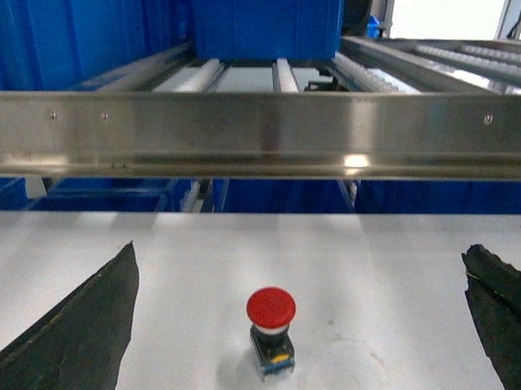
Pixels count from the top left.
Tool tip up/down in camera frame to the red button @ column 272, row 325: down
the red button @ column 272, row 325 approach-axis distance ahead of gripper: 13 cm
